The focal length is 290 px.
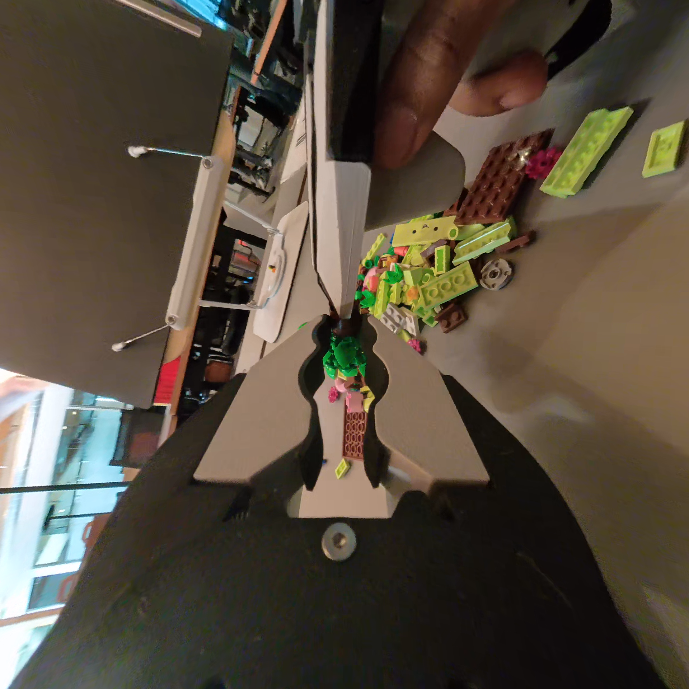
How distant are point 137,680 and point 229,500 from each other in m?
0.025

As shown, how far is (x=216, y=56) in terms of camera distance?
0.322m

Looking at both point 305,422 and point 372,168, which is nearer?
point 305,422

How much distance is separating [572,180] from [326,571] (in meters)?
0.170

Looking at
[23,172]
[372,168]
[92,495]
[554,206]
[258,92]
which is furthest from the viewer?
[92,495]

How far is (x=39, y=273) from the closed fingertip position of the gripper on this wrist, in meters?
0.429

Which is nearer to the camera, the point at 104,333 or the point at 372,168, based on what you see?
the point at 372,168

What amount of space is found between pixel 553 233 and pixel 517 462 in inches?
4.68

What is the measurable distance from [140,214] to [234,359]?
4044mm

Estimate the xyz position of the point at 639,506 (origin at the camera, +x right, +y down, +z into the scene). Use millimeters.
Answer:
(97, 53, 95)

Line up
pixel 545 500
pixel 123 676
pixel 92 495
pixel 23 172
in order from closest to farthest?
pixel 123 676
pixel 545 500
pixel 23 172
pixel 92 495

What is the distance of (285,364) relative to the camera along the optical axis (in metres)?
0.099

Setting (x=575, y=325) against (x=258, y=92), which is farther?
(x=258, y=92)

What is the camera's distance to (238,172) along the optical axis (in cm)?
450.7

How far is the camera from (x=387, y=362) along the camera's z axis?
0.326ft

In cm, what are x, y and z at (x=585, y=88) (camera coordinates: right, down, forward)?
(11.3, -12.0, 13.5)

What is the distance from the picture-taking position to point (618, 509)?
3.91 inches

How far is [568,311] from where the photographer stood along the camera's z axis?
0.123 m

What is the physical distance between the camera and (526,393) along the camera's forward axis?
0.431 feet

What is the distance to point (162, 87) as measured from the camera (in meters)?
0.323

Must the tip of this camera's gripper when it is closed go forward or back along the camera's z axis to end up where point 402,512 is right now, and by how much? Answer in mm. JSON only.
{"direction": "back", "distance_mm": 95}

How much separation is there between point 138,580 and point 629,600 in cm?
14.0

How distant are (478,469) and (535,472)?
1.3 cm

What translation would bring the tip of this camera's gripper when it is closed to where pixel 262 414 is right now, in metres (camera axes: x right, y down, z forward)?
(-0.023, 0.034, -0.073)

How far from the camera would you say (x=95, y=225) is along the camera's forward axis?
1.136 feet

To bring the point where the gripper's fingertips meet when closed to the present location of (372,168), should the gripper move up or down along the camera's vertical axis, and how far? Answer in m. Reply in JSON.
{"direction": "up", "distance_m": 0.050}

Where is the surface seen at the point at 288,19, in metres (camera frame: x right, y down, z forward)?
(-0.354, -2.052, 1.824)
